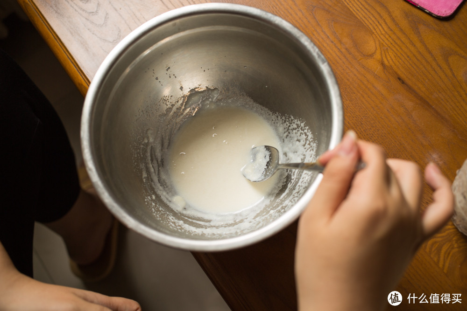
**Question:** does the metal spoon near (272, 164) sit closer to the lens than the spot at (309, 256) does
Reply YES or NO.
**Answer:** NO

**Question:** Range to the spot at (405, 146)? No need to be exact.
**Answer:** around 32 cm

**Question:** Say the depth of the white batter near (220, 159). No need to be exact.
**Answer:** around 35 cm

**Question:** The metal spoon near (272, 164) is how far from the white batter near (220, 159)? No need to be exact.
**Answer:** around 5 cm

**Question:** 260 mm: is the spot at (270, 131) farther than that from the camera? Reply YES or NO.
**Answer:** YES

